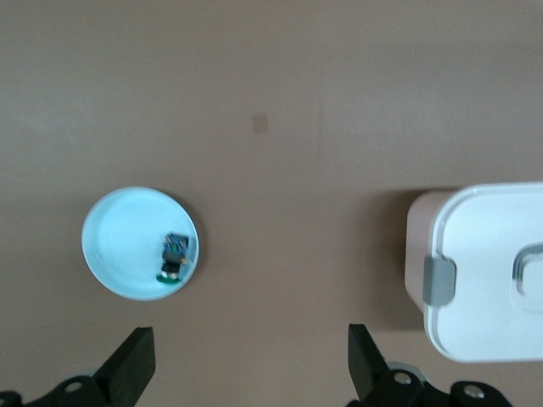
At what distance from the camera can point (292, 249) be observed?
0.554 m

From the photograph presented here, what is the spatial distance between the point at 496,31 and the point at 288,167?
38.7 cm

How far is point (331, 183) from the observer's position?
1.765 feet

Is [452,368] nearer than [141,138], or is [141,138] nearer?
[141,138]

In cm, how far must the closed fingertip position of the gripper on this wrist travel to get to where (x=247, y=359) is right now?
47.2

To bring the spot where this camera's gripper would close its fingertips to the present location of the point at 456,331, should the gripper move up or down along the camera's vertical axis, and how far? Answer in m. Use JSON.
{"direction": "down", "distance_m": 0.097}

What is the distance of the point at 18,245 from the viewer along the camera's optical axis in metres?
0.538

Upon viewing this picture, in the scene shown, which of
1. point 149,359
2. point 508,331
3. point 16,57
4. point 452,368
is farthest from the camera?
point 452,368

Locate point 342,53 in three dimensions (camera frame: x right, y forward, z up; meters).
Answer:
(0.105, 0.506, 0.237)

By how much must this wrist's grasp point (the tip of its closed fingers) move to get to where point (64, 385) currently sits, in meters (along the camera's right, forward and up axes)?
(-0.056, -0.061, 0.006)

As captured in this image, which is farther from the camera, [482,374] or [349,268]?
[482,374]

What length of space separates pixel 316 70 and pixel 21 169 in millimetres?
491

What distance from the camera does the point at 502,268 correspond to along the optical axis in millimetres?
407

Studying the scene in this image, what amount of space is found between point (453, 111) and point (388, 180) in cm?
15.0

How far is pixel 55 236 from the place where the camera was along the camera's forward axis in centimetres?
53.8

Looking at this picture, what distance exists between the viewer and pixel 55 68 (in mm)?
496

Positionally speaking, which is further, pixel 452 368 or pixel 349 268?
pixel 452 368

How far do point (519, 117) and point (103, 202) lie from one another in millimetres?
682

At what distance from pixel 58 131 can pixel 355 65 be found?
0.475m

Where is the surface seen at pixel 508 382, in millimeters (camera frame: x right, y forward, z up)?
(438, 610, -328)

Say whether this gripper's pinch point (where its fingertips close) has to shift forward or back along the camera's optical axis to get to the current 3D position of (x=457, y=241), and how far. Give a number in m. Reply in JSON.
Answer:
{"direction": "forward", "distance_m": 0.236}

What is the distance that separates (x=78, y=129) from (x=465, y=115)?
2.024 ft

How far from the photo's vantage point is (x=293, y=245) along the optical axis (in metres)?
0.553

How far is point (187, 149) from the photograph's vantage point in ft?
1.713

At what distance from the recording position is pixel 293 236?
0.551 metres

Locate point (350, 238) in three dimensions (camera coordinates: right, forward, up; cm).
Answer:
(12.9, 55.4, -5.3)

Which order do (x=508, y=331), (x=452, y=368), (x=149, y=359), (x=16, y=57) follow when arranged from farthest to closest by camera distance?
(x=452, y=368)
(x=16, y=57)
(x=508, y=331)
(x=149, y=359)
